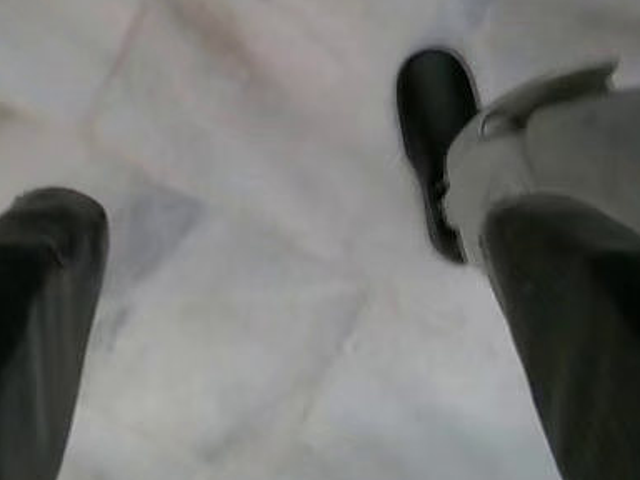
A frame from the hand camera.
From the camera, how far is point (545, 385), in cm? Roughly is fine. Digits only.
9

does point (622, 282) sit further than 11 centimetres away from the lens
no

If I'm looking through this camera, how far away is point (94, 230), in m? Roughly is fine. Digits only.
0.09

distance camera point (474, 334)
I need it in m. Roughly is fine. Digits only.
0.65

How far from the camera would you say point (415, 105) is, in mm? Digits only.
583

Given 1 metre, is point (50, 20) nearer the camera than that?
yes

